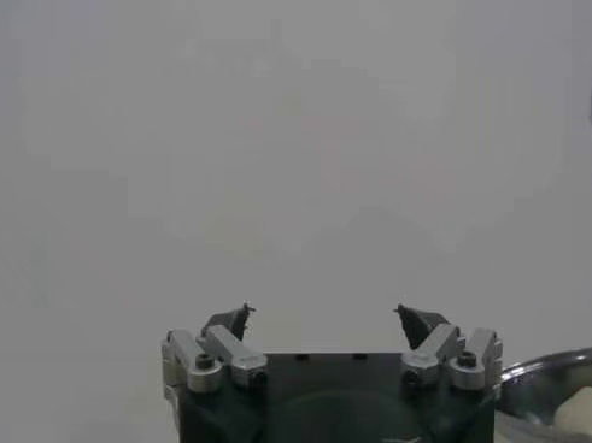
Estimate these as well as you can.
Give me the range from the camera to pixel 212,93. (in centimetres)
68.9 centimetres
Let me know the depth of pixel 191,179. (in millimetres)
680 millimetres
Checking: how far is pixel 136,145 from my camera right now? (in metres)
0.686 metres
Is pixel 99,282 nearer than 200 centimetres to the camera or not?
yes
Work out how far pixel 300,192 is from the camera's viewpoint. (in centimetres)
67.6 centimetres
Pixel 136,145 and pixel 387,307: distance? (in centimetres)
50.8 centimetres
